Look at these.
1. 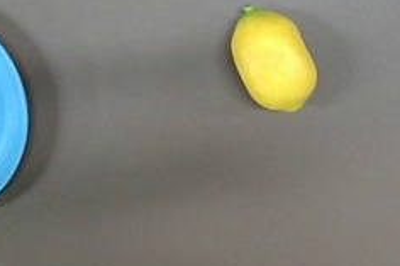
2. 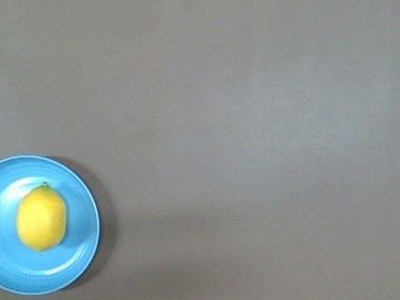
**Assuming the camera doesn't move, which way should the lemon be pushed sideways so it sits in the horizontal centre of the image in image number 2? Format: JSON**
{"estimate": "right"}

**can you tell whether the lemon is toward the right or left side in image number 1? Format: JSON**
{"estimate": "right"}

